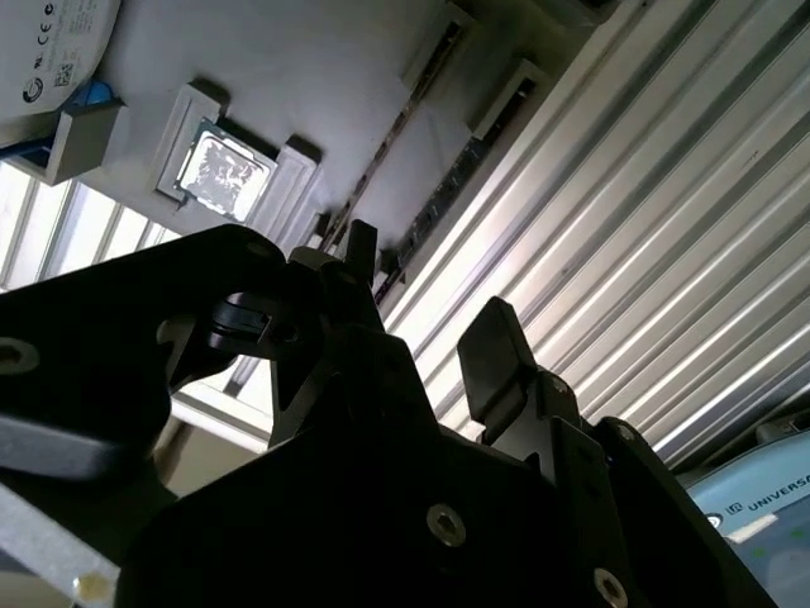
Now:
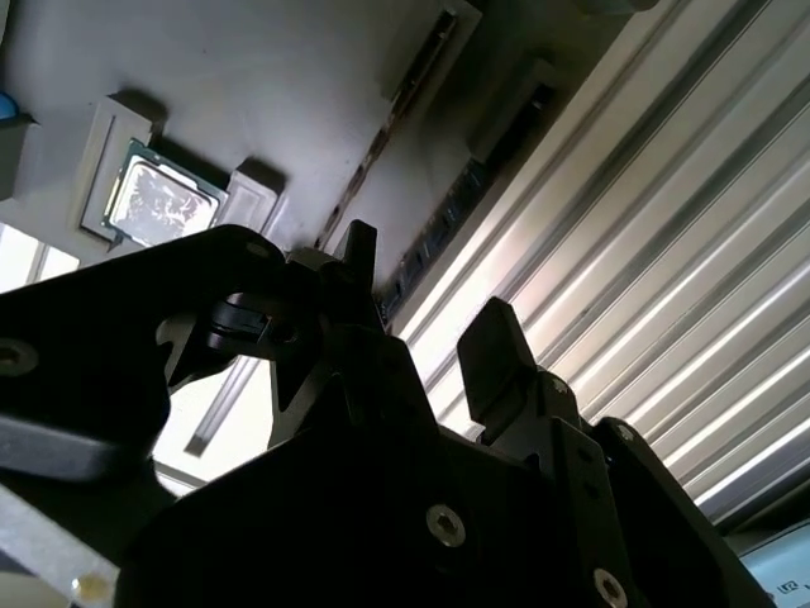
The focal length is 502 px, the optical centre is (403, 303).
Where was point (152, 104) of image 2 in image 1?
[220, 90]
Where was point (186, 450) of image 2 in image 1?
[224, 391]
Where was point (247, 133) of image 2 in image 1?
[293, 115]
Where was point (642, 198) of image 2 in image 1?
[610, 172]
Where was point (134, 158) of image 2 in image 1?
[205, 134]
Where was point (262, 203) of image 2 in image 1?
[304, 171]
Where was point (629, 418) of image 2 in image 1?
[603, 364]
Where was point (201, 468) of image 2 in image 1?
[238, 408]
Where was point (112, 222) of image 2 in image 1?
[182, 185]
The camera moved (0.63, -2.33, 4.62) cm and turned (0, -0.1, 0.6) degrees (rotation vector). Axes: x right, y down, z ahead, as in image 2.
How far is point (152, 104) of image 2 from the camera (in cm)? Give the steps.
Same point in image 1: (220, 90)
Lens distortion: small
With the camera's turn undone = (220, 90) rotated by (0, 0.1, -0.6) degrees = (219, 92)
Disparity in x = 219 − 152 = 67 px
Pixels from centre = 219 − 403 = -184 px
Depth = (focal length × move right − pixels from centre × move ahead) / disparity = (502 × 0.63 − (-184) × 4.62) / 67 = (316.26 − (-850.08)) / 67 = 1166.34 / 67 = 17.4 cm
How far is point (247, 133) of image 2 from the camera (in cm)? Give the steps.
Same point in image 1: (293, 115)
Lens distortion: small
With the camera's turn undone = (293, 115) rotated by (0, 0.1, -0.6) degrees = (292, 116)
Disparity in x = 292 − 247 = 45 px
Pixels from centre = 292 − 403 = -111 px
Depth = (focal length × move right − pixels from centre × move ahead) / disparity = (502 × 0.63 − (-111) × 4.62) / 45 = (316.26 − (-512.82)) / 45 = 829.08 / 45 = 18.4 cm
